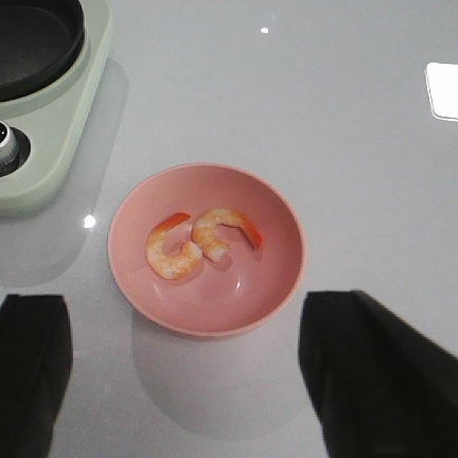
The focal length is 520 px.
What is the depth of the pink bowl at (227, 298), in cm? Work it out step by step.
True size ≈ 13.2 cm
Edges: (126, 198), (287, 301)
Apparent size = sqrt((287 - 126)^2 + (301 - 198)^2) = 191 px
Depth = focal length * true size / apparent size = 520 * 13.2 / 191 = 35.9 cm
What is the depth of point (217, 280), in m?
0.392
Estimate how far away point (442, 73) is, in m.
0.537
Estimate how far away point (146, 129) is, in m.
0.493
